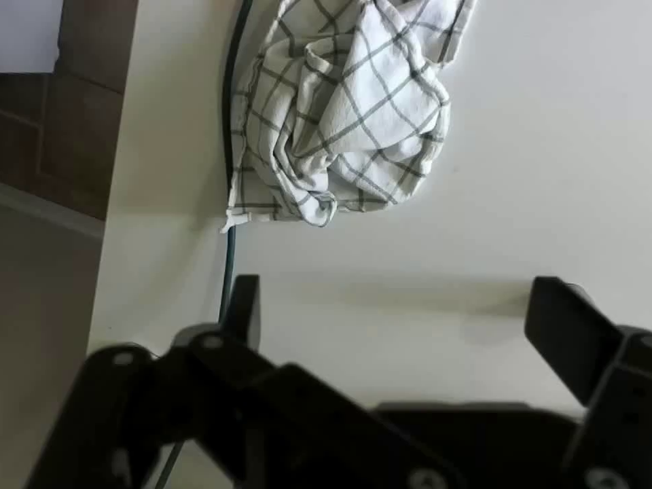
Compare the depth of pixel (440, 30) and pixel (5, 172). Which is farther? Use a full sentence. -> Given pixel (440, 30) and pixel (5, 172), the farther one from the lens is pixel (5, 172).
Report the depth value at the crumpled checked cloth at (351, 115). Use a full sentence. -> From the viewpoint of this photo, the crumpled checked cloth at (351, 115) is 41.6 centimeters away.
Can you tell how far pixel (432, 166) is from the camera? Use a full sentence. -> From where the picture was taken, pixel (432, 166) is about 49.1 centimeters away.
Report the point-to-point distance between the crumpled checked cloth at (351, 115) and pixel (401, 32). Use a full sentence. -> The vector from the crumpled checked cloth at (351, 115) to pixel (401, 32) has a length of 8.9 centimeters.
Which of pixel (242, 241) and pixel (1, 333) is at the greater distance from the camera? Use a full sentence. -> Of pixel (242, 241) and pixel (1, 333), the more distant from the viewpoint is pixel (1, 333).
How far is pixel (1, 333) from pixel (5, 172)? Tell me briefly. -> The distance from pixel (1, 333) to pixel (5, 172) is 58.9 centimeters.
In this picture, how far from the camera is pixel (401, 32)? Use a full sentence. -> From the look of it, pixel (401, 32) is 43.4 centimeters from the camera.
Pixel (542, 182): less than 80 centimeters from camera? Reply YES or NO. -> YES
